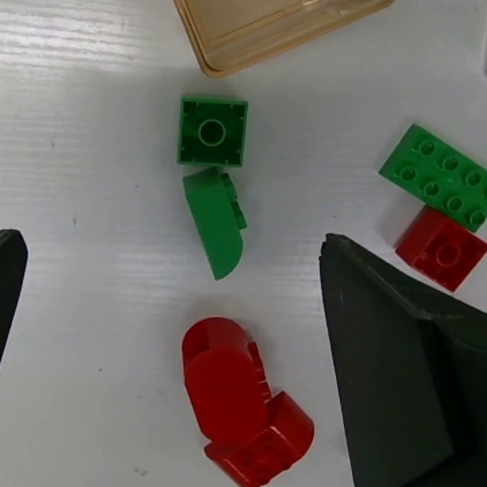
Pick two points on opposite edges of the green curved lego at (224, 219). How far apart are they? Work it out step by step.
Actual span ≈ 2.4 cm
Opposite edges: (197, 229), (243, 213)
Apparent span = √((243 − 197)² + (229 − 213)²) = 49 px
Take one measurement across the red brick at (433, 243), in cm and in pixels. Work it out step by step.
Actual span ≈ 3.8 cm
Opposite edges: (409, 227), (471, 270)
Apparent span = √((471 − 409)² + (270 − 227)²) = 75 px
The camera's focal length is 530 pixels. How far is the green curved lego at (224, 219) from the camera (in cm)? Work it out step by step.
Distance from the camera = focal length × actual span ÷ apparent span = 530 × 2.4 ÷ 49 = 26.0 cm
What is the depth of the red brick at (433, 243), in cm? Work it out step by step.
Distance from the camera = focal length × actual span ÷ apparent span = 530 × 3.8 ÷ 75 = 26.9 cm
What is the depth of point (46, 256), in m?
0.287
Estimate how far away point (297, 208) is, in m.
0.286
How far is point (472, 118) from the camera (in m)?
0.277
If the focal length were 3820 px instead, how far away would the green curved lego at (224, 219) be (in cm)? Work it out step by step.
Distance from the camera = focal length × actual span ÷ apparent span = 3820 × 2.4 ÷ 49 = 187.1 cm
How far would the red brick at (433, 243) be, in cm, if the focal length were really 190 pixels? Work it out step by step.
Distance from the camera = focal length × actual span ÷ apparent span = 190 × 3.8 ÷ 75 = 9.6 cm
